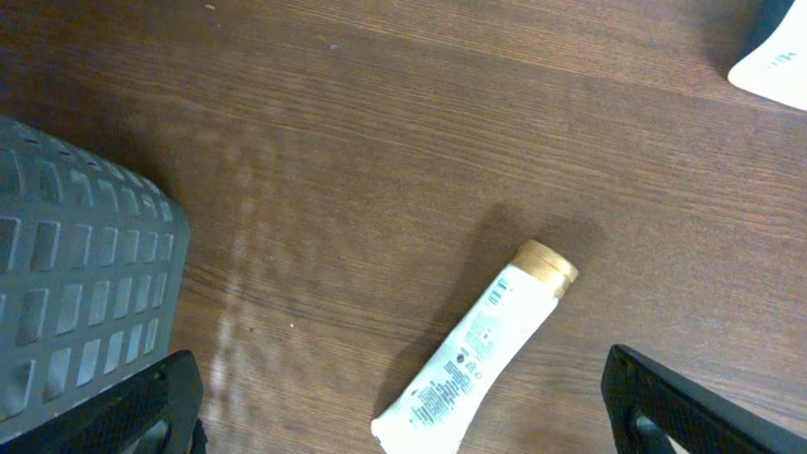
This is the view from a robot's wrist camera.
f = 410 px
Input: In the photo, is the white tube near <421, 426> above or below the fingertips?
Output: below
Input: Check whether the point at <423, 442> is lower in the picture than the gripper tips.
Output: yes
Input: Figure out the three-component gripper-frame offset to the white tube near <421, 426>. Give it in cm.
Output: 1.4cm right / 20.3cm down / 14.4cm forward
